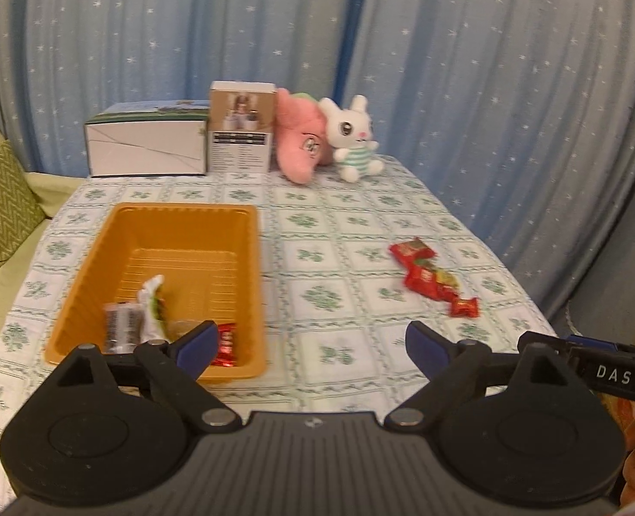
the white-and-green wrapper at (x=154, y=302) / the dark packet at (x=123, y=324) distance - 1.8 in
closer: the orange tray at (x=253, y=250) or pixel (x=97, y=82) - the orange tray at (x=253, y=250)
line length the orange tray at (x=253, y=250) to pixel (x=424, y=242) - 13.0 in
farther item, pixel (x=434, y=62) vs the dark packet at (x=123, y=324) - pixel (x=434, y=62)
